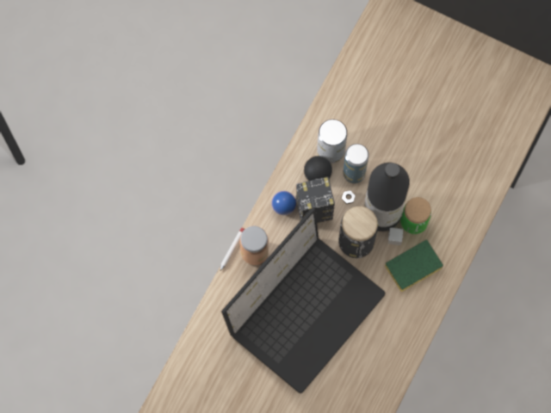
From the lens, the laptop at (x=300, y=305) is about 10.4 feet away.
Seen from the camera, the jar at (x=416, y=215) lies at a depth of 10.4 feet.
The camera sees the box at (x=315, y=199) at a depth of 10.3 feet.
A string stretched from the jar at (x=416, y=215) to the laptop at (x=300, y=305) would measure 1.1 feet.
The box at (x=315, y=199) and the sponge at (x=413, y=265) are 0.9 feet apart.
